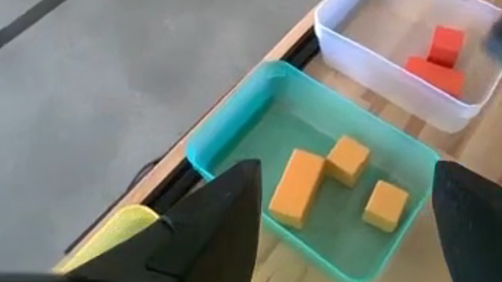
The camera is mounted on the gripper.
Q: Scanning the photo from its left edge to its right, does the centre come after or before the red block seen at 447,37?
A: before
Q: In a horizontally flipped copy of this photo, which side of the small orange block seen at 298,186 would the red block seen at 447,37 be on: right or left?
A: left
